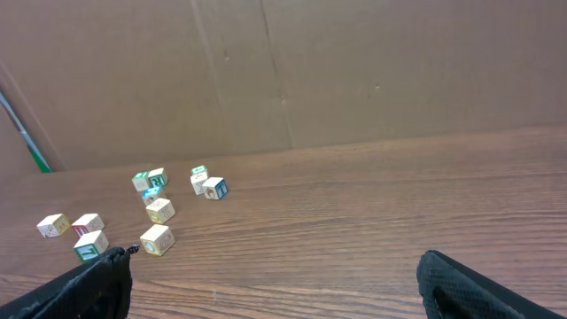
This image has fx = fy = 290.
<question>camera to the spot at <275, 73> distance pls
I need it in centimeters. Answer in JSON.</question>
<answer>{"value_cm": 58.7}</answer>
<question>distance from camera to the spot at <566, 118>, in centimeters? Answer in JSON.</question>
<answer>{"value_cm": 50.1}</answer>
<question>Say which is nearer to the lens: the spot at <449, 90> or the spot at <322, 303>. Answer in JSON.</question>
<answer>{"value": "spot at <322, 303>"}</answer>
